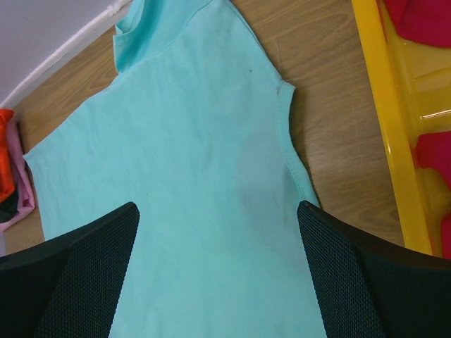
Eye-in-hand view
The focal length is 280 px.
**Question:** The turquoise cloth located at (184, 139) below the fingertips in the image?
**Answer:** no

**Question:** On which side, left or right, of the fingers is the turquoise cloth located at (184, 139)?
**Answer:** left

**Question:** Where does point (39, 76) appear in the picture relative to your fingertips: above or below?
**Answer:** above

